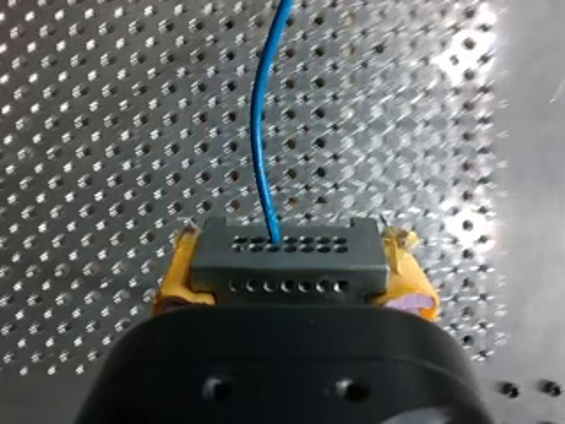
### Can you tell how far the spot at pixel <528, 207> is from the camera? (in mm)
375 mm

### Can you tell how far the spot at pixel <263, 113> is from the camera? (in mm)
383 mm

### Can you tell how far the spot at pixel <474, 59> is from the camera? (in mm)
367 mm

### Can you tell how far the spot at pixel <519, 302> is from the camera? (in mm)
378 mm

### Can you tell how far the spot at pixel <45, 345> is from the camera? (in mm)
391 mm

### Can you tell how far the spot at pixel <89, 151> is from the camera? (in mm)
385 mm

### What's the camera depth reading for the spot at pixel <251, 39>? (in mm)
377 mm

